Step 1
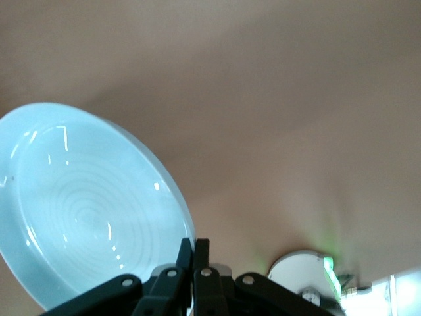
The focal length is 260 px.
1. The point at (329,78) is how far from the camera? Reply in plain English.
About 428 millimetres.
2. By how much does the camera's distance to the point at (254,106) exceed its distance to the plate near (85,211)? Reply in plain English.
About 248 millimetres.
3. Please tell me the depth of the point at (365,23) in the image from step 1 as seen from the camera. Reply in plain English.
392 millimetres, roughly.
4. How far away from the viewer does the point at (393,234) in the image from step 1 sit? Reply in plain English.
It's roughly 622 millimetres from the lens.
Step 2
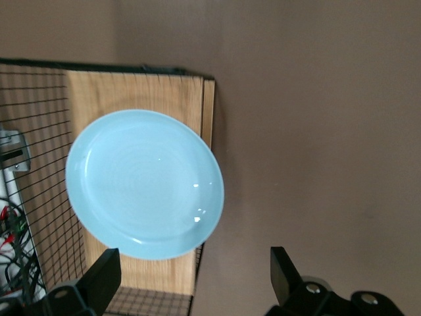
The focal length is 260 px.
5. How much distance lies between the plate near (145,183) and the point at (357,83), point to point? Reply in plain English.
Straight line: 360 millimetres.
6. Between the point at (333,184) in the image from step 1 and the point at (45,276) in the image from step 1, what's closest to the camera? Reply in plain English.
The point at (45,276) in the image from step 1.
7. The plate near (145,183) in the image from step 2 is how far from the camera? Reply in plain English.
Around 292 millimetres.
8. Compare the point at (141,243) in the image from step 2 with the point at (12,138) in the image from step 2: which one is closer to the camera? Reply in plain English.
Pretty sure it's the point at (141,243) in the image from step 2.
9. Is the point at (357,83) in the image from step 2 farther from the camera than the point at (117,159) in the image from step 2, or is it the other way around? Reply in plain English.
The point at (357,83) in the image from step 2 is further away.
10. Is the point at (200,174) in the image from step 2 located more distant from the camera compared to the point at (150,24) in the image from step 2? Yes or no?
No.
